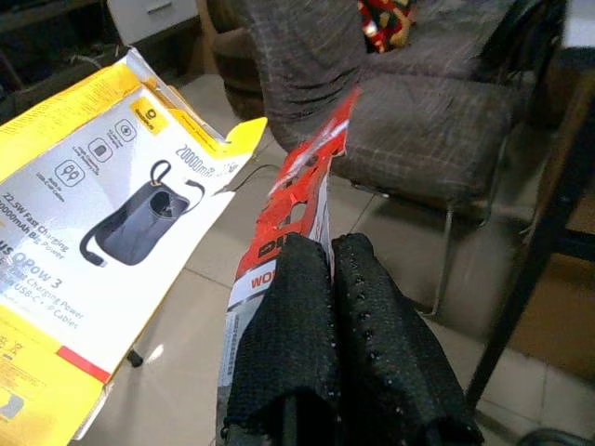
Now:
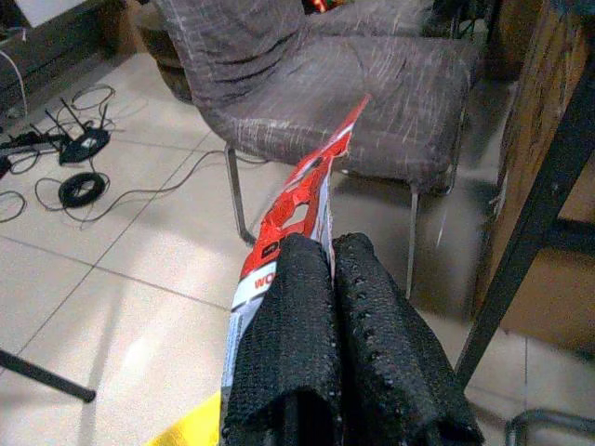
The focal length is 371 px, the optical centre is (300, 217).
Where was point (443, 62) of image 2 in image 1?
[487, 103]
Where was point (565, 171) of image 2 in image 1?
[573, 187]
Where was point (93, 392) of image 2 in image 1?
[141, 358]
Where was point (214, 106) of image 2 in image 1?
[282, 121]
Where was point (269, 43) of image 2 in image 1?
[333, 74]
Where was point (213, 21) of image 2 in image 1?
[292, 52]
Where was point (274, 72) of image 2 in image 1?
[335, 99]
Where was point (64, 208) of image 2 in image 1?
hidden
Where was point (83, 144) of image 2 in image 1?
hidden
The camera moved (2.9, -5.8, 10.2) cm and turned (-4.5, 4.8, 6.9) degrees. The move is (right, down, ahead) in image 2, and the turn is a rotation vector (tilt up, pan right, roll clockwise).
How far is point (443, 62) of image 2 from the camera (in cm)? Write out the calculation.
Same point in image 1: (487, 103)
Lens distortion: small
Without the rotation = (487, 103) rotated by (4.5, -4.8, -6.9) degrees = (438, 55)
Shift in y = 55 - 62 = -7 px, too small to triangulate
Estimated depth: about 70.8 cm
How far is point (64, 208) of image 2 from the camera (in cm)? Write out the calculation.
Same point in image 1: hidden, so can't triangulate
Estimated depth: about 126.4 cm
